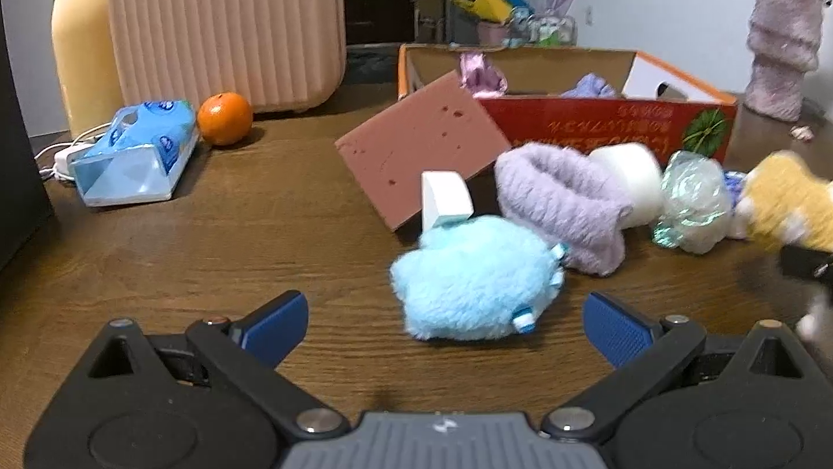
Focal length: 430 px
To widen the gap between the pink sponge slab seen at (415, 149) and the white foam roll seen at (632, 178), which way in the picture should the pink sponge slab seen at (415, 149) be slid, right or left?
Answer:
left
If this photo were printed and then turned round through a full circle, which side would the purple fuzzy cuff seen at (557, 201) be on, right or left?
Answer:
right
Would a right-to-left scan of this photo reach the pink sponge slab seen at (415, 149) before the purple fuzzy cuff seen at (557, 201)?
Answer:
no
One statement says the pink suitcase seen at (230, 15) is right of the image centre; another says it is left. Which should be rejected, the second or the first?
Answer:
the first
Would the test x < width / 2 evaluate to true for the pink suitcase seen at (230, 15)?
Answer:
yes
